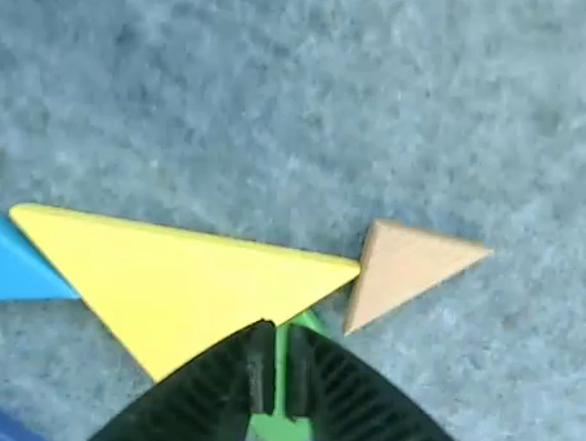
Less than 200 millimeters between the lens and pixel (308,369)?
yes
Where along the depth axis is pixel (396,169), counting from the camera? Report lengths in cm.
16.2 centimeters
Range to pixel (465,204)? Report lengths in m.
0.165 meters
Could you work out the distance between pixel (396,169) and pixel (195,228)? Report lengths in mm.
59 millimeters
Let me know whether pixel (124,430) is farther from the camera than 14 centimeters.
no
